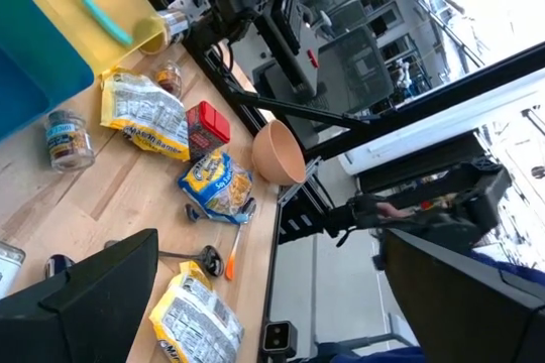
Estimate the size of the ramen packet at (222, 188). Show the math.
True span: about 10.3 cm
Endpoints: (196, 162), (241, 207)
Span in pixels = sqrt((241 - 196)^2 + (207 - 162)^2) = 64 px
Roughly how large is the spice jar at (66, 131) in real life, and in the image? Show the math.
True span: about 6.2 cm
Endpoints: (62, 110), (75, 169)
Span in pixels = sqrt((75 - 62)^2 + (169 - 110)^2) = 60 px
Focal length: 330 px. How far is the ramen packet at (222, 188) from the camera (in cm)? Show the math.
Depth = focal length * true span / span in pixels = 330 * 10.3 / 64 = 53.1 cm
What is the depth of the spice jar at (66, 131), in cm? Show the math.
Depth = focal length * true span / span in pixels = 330 * 6.2 / 60 = 34.1 cm
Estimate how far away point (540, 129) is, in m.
3.52
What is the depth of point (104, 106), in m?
0.40
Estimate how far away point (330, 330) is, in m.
2.42
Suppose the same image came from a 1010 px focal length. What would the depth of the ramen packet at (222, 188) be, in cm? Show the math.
Depth = focal length * true span / span in pixels = 1010 * 10.3 / 64 = 162.5 cm
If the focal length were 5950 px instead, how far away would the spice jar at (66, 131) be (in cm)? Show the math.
Depth = focal length * true span / span in pixels = 5950 * 6.2 / 60 = 614.8 cm
